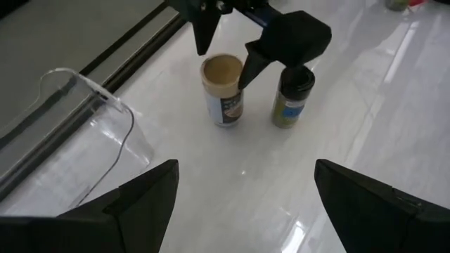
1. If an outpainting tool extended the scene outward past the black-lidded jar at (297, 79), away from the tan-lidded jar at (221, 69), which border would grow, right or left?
right
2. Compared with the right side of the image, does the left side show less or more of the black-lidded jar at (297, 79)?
less
